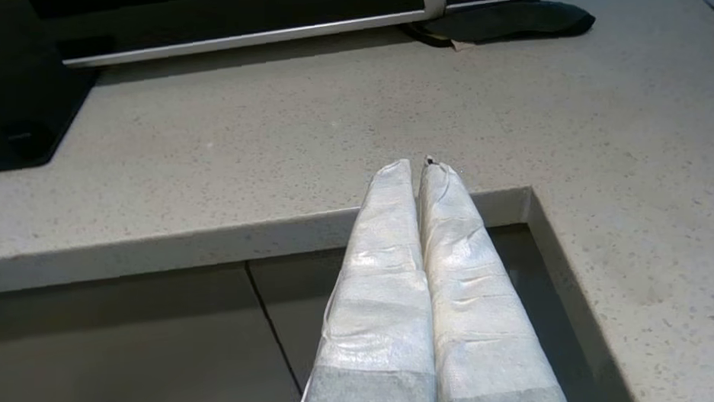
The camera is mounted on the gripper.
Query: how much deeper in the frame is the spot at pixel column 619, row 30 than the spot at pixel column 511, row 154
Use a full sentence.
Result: The front-to-back separation from the spot at pixel column 511, row 154 back to the spot at pixel column 619, row 30 is 10.9 cm.
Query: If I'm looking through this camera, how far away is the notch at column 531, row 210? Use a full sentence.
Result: In camera coordinates, the notch at column 531, row 210 has a depth of 34.4 cm.
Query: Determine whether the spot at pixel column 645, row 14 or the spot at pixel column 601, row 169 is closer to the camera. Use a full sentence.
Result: Between the spot at pixel column 645, row 14 and the spot at pixel column 601, row 169, the one that comes first in depth is the spot at pixel column 601, row 169.
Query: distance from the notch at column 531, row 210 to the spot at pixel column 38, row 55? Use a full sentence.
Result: A string stretched from the notch at column 531, row 210 to the spot at pixel column 38, row 55 would measure 57.5 cm.
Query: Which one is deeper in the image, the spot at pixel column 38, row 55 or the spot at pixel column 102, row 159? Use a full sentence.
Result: Between the spot at pixel column 102, row 159 and the spot at pixel column 38, row 55, the object deeper in the scene is the spot at pixel column 38, row 55.
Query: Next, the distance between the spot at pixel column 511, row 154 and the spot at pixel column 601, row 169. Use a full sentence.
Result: The spot at pixel column 601, row 169 lies at a distance from the spot at pixel column 511, row 154 of about 6.3 cm.
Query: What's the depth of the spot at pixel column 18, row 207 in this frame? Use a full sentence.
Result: The spot at pixel column 18, row 207 appears at a camera distance of 39.0 cm.
